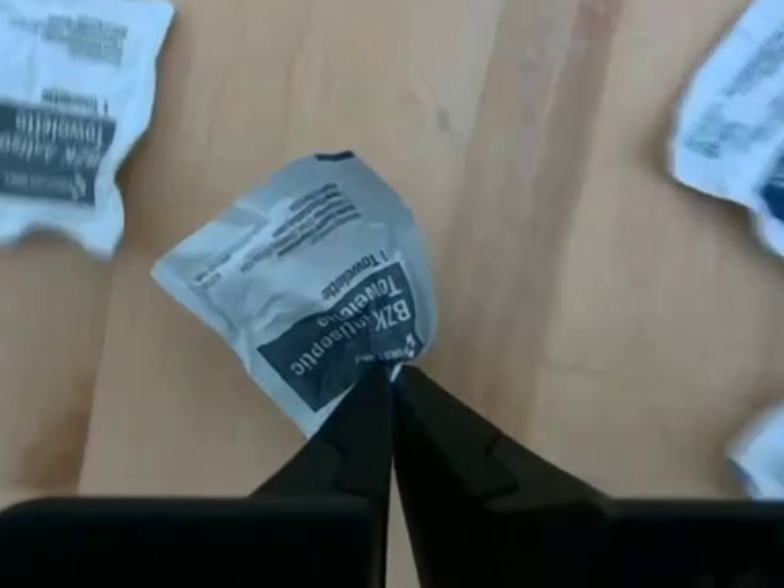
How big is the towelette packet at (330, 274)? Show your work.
Real size ~ 4.5 cm
Edges: (233, 349), (411, 213)
Size in pixels = sqrt((411 - 233)**2 + (349 - 213)**2) = 224 px
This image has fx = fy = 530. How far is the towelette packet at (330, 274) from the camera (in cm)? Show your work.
Distance = focal length * real size / size in pixels = 530 * 4.5 / 224 = 10.6 cm
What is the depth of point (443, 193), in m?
0.109
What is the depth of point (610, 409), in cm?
10.9
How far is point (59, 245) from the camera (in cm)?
11.3
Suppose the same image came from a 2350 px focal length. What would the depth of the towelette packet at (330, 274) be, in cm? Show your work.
Distance = focal length * real size / size in pixels = 2350 * 4.5 / 224 = 47.2 cm
